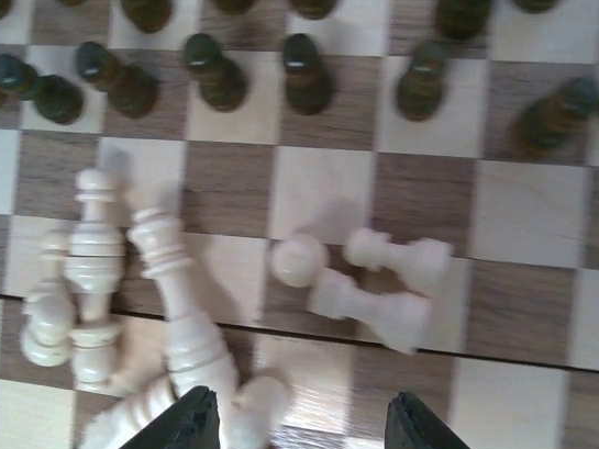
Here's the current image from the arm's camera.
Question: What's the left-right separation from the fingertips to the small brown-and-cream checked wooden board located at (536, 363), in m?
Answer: 0.067 m to the right.

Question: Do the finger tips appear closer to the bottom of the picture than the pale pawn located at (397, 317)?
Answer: Yes.

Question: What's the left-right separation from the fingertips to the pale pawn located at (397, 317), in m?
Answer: 0.024 m to the right.

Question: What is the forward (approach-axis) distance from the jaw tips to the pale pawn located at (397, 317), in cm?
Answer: 2.6 cm.

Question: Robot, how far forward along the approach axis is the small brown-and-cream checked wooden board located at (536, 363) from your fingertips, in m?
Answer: 0.028 m.

